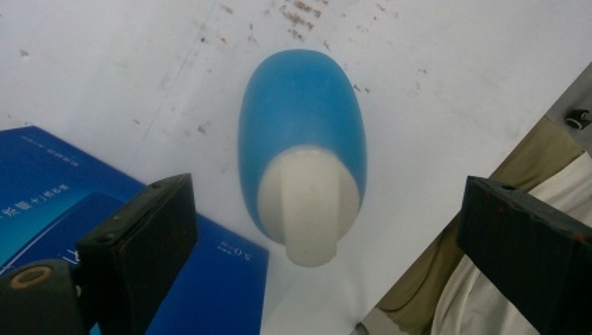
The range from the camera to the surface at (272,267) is thirty-two centimetres.
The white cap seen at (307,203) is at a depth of nine centimetres.
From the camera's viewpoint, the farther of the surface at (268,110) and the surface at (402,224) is the surface at (402,224).
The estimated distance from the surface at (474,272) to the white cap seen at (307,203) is forty-two centimetres.
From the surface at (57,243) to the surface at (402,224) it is twenty-nine centimetres.
